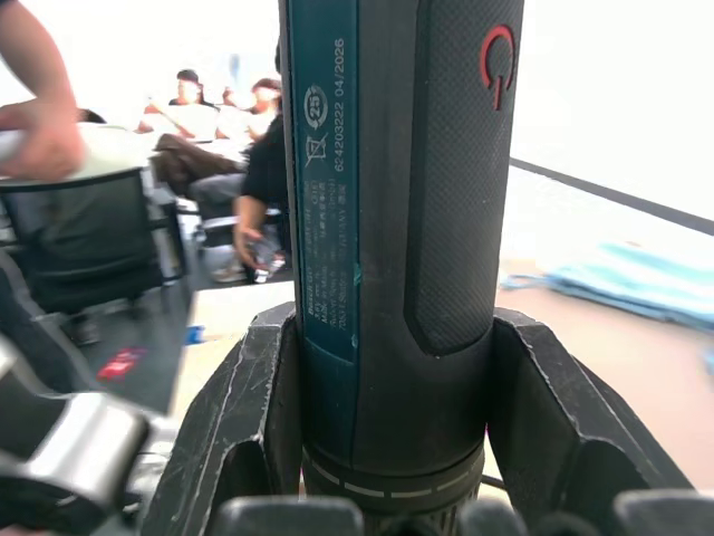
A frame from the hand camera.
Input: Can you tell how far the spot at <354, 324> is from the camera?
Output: roughly 2.7 inches
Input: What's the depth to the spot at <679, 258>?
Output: roughly 26.8 inches
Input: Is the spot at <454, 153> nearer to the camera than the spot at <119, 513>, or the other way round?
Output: the spot at <454, 153>
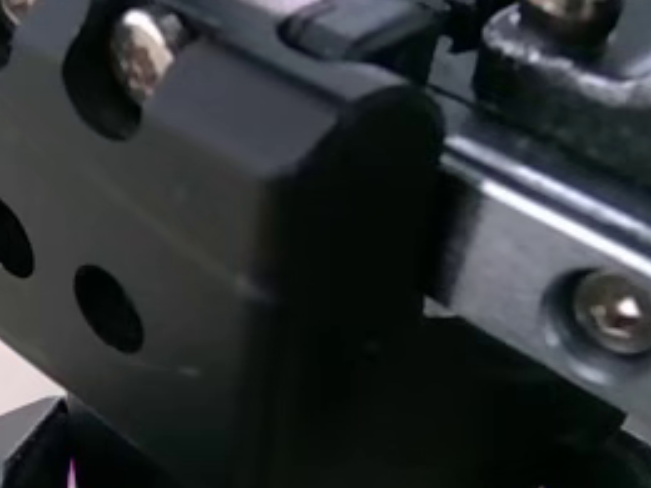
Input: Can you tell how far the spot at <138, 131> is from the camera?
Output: roughly 2.2 inches
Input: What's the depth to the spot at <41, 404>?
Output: roughly 3.3 inches
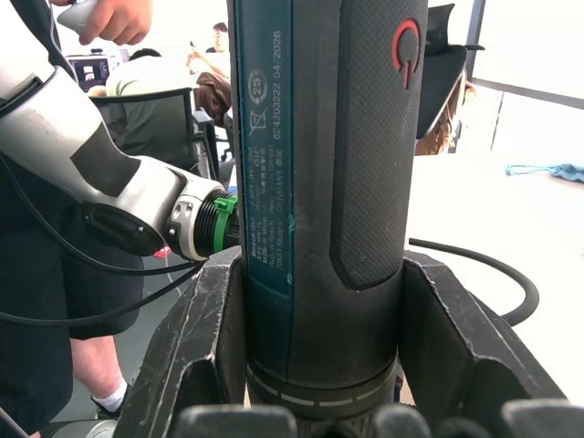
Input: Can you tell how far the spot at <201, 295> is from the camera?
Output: roughly 2.7 inches
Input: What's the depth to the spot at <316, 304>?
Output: roughly 2.7 inches
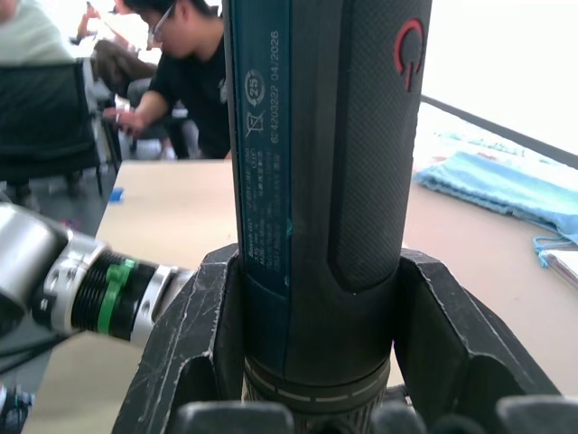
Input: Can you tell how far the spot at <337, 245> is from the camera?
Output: roughly 2.5 inches
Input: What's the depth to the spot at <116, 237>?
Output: roughly 17.0 inches
